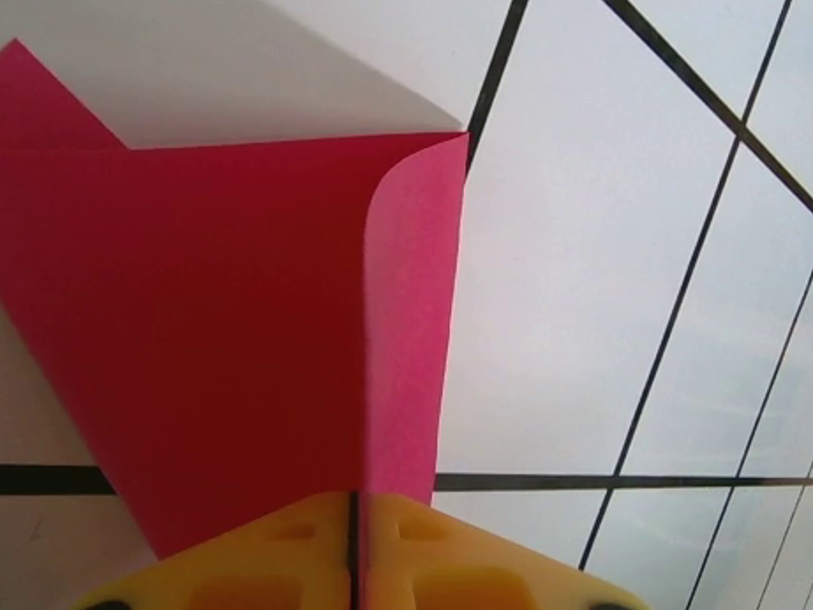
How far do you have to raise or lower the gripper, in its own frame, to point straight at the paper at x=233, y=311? 2.7 cm up
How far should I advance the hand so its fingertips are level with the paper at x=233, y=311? ~1.2 cm
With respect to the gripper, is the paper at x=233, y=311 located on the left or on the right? left
